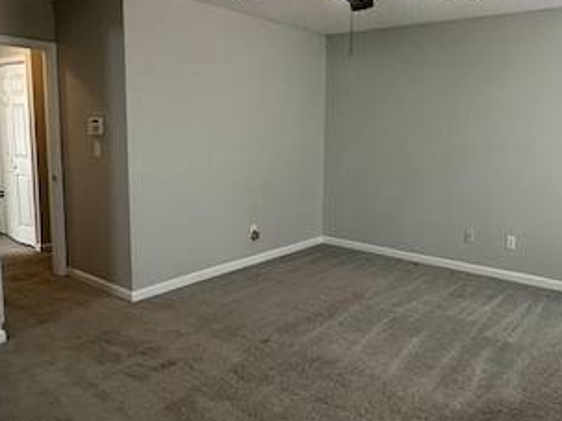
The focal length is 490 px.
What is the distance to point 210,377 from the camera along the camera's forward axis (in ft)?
9.45

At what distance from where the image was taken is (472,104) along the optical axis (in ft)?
14.4

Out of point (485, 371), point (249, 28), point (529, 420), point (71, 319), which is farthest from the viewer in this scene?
point (249, 28)

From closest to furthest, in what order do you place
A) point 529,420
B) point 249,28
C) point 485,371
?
1. point 529,420
2. point 485,371
3. point 249,28

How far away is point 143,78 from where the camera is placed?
383cm

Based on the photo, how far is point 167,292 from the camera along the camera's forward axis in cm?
423

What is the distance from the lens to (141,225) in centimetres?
402

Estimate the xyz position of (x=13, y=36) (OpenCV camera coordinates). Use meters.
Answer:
(-2.11, -1.42, 4.14)

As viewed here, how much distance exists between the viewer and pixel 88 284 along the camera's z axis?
446 centimetres

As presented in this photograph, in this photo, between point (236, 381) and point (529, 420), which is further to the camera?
point (236, 381)

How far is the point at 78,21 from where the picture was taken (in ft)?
13.4

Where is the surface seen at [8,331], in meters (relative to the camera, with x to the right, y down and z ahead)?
(-1.80, 0.79, 3.59)

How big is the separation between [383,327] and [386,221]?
1940 millimetres

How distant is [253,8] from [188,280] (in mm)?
2445

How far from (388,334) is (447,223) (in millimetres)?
1817

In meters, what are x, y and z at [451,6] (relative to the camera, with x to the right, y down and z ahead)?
(1.45, -1.72, 3.89)

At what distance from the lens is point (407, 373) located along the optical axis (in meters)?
2.84

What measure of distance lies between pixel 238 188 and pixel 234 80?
1003 mm

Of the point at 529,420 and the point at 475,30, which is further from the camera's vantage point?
the point at 475,30

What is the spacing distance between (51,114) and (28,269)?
1.53 meters

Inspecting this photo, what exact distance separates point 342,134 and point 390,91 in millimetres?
767

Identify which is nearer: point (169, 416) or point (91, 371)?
point (169, 416)

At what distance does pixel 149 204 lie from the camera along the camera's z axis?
159 inches
